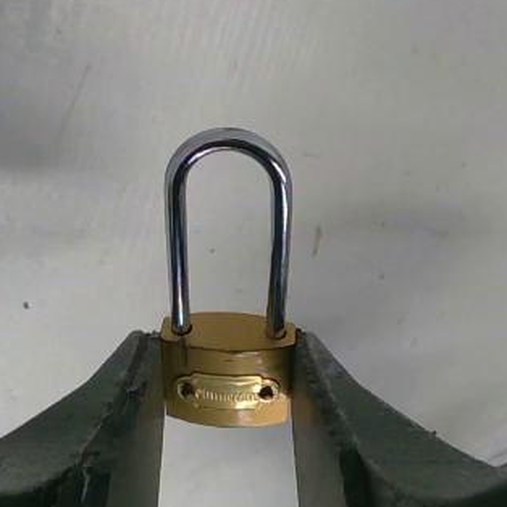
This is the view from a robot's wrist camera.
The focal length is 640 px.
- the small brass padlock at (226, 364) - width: 2.6 cm.
